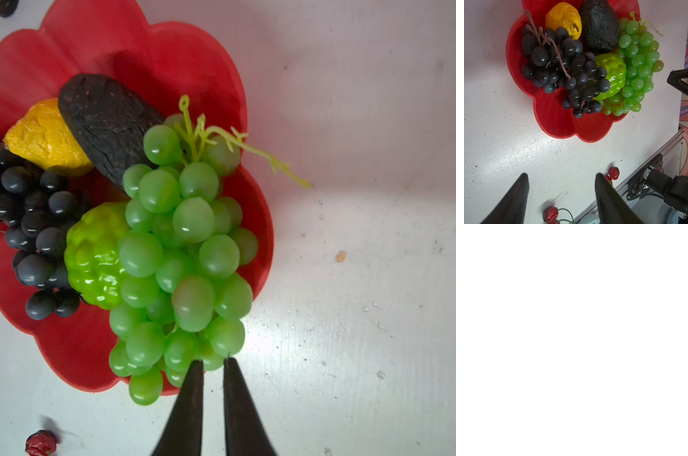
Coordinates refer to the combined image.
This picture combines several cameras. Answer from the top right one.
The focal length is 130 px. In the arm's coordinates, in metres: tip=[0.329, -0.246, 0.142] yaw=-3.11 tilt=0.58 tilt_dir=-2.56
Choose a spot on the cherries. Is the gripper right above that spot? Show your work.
Cherries: at (613, 172)
Going straight down, the gripper lands at: (521, 130)
Offset right in the image ≈ 0.224 m
Offset up in the image ≈ -0.141 m
Image right, in the arm's axes = (cos(yaw), sin(yaw)) = (cos(-3.11), sin(-3.11)) = (-1.000, -0.032)
Image up, in the arm's axes = (-sin(yaw), cos(yaw)) = (0.032, -1.000)
Move = offset right · image right + offset up · image up = 0.224 · (-1.000, -0.032) + (-0.141) · (0.032, -1.000) = (-0.229, 0.134) m
Target = tip + move = (0.329, -0.246) + (-0.229, 0.134) = (0.100, -0.112) m
Distance to move = √((-0.229)² + 0.134²) = 0.265 m
Lined up (within 0.02 m)? 0.265 ≥ 0.02, so no
